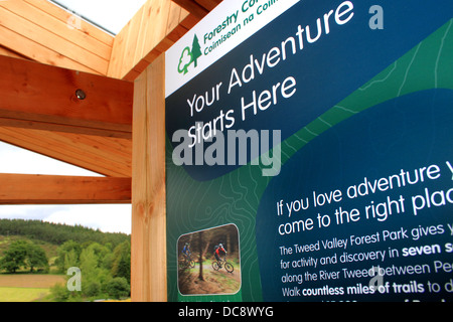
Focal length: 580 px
Which one's further back, the wooden post at (149,187) or the inset photograph on sign?

wooden post

Which has the larger depth value, the surface at (285,243) or the surface at (424,147)?

surface at (285,243)

Depth estimate for the surface at (440,211), please. I need it in inches. Leave out the unit.

33.6

